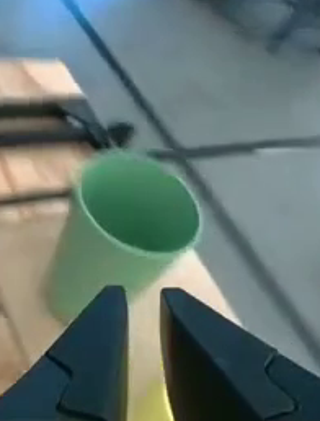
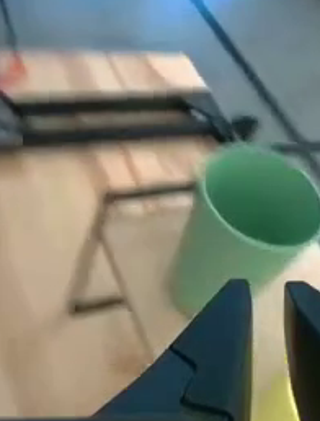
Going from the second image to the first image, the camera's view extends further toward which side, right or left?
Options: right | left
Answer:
right
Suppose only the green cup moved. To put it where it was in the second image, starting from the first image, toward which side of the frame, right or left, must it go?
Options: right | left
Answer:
right
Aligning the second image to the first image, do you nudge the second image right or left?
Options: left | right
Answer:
left
